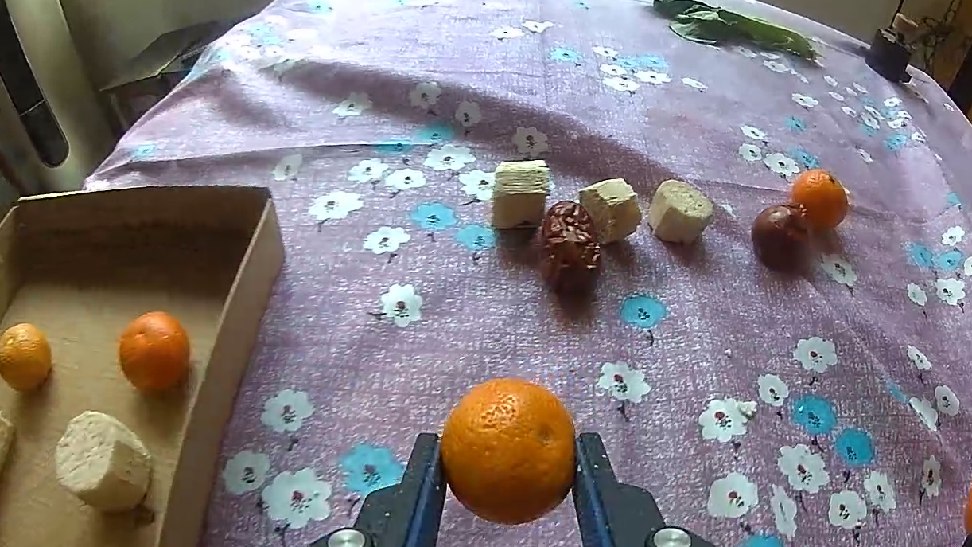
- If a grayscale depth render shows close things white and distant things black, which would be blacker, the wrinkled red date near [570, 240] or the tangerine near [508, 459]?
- The wrinkled red date
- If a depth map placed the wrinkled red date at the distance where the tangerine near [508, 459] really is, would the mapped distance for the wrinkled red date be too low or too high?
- Too low
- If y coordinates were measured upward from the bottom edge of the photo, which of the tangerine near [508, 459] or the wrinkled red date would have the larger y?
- The wrinkled red date
